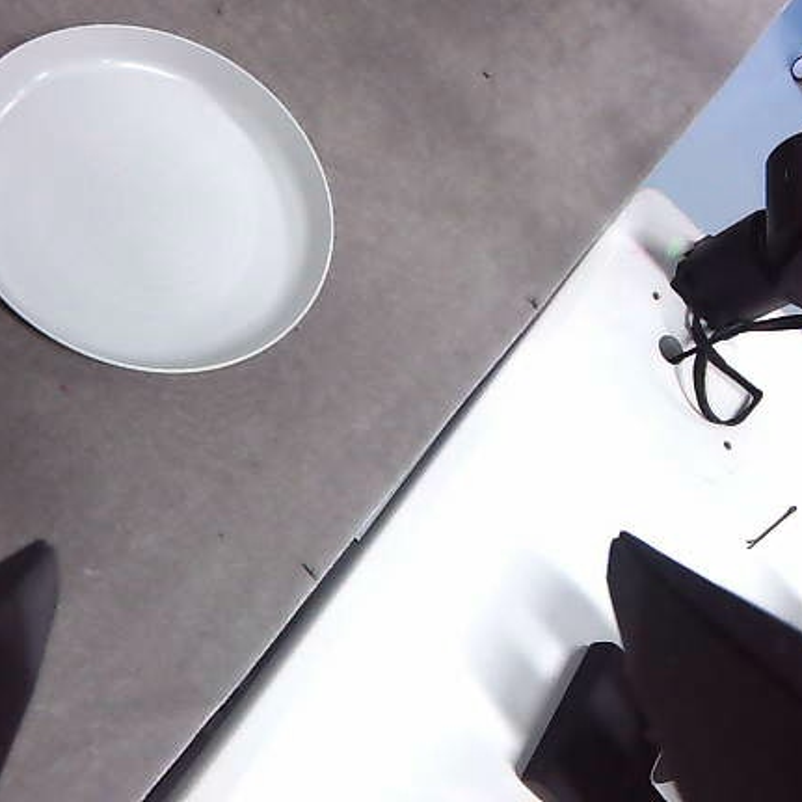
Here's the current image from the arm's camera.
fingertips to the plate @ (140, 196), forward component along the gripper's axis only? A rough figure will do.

32 centimetres

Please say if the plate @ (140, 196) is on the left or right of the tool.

Left

